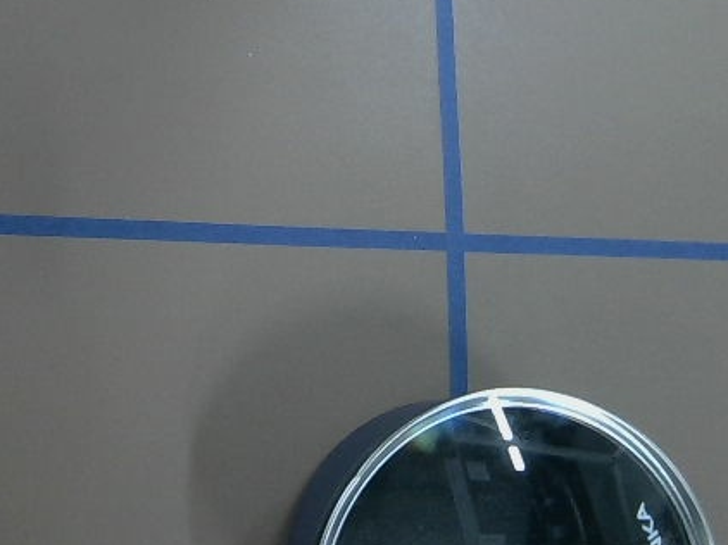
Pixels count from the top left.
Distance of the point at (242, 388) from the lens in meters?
0.405
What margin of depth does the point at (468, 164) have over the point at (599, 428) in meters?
0.097
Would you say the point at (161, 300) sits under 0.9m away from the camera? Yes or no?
yes
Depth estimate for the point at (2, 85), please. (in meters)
0.405
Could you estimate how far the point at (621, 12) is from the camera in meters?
0.470
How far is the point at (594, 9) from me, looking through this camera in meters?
0.467
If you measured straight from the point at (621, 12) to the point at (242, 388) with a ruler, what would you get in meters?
0.295
